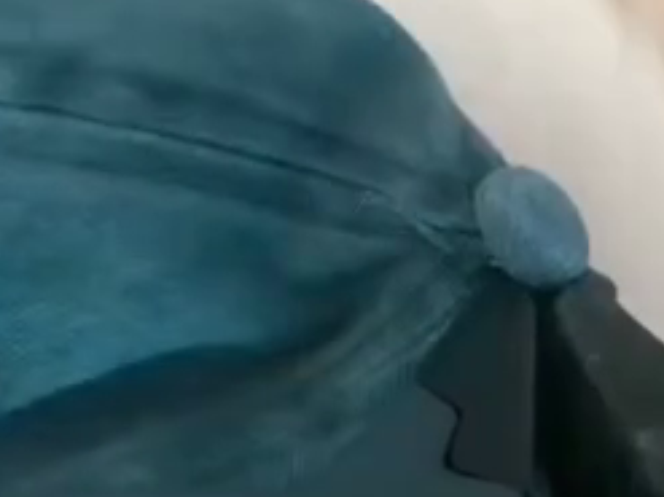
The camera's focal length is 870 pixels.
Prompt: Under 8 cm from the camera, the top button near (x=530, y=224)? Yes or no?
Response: No.

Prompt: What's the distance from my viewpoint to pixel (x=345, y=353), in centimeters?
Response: 12.9 cm.

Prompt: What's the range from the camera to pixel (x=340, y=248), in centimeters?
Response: 13.1 cm.

